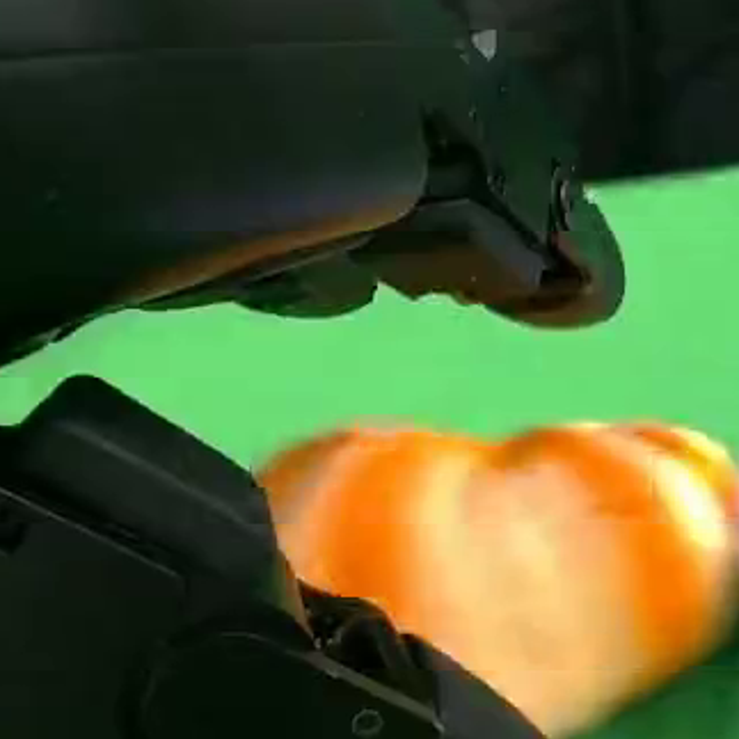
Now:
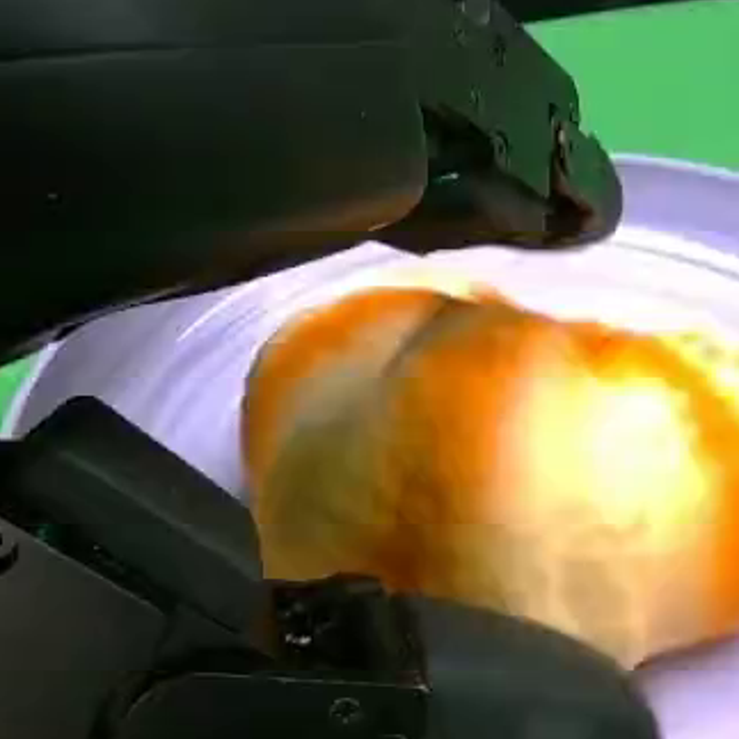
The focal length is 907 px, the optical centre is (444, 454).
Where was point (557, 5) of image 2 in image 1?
out of view
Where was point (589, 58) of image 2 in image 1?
out of view
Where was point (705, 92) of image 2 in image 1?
out of view
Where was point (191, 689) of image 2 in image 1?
on the gripper
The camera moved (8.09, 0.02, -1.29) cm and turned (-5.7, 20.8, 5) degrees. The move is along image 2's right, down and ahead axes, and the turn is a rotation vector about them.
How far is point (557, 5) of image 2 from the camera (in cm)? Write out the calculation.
Match in image 1: out of view, so can't triangulate
Depth by eye ≈ 77.4 cm
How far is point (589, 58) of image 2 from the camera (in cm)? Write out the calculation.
Match in image 1: out of view, so can't triangulate
Depth by eye ≈ 38.7 cm
